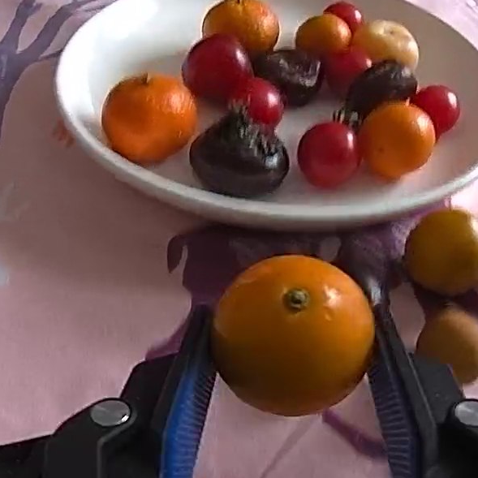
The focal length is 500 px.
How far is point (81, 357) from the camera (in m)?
0.17
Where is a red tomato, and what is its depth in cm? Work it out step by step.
Position in the image: (326, 151)
Opposite edges: (320, 123), (336, 186)
Span in pixels = sqrt((336 - 320)^2 + (186 - 123)^2) = 65 px
Real span ≈ 2.9 cm
Distance = focal length * real span / span in pixels = 500 * 2.9 / 65 = 22.3 cm
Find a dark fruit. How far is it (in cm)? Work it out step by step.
Position in the image: (236, 158)
Opposite edges: (211, 125), (266, 192)
Span in pixels = sqrt((266 - 211)^2 + (192 - 125)^2) = 87 px
Real span ≈ 3.8 cm
Distance = focal length * real span / span in pixels = 500 * 3.8 / 87 = 21.8 cm
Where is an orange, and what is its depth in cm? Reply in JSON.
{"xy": [294, 323], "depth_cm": 9.5}
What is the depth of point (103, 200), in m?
0.23
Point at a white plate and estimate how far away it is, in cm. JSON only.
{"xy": [150, 27], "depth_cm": 31.4}
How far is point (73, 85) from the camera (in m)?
0.24
